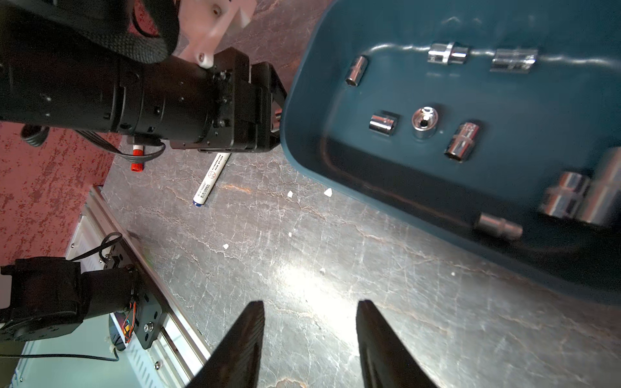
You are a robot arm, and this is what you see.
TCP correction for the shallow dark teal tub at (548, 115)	right by 17.8 centimetres / up by 6.3 centimetres
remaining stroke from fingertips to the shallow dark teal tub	10.6 centimetres
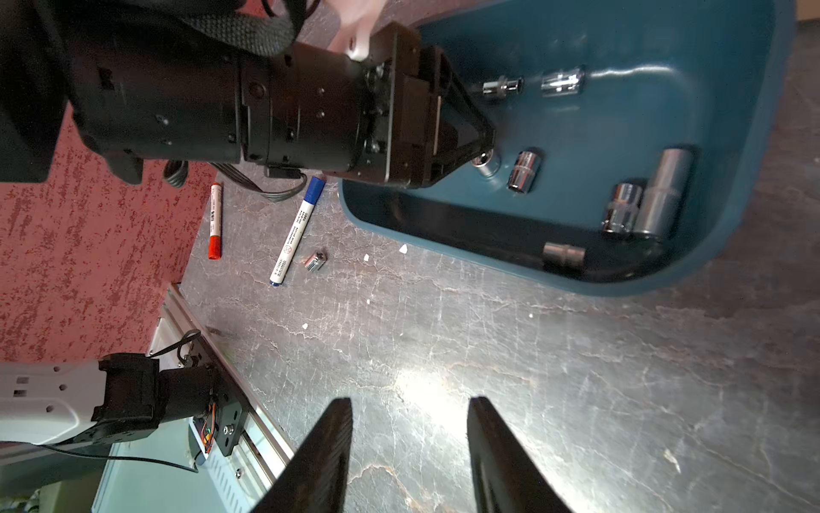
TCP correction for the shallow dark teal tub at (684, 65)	right by 16.9 centimetres / up by 10.5 centimetres
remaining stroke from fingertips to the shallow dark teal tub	14.2 centimetres
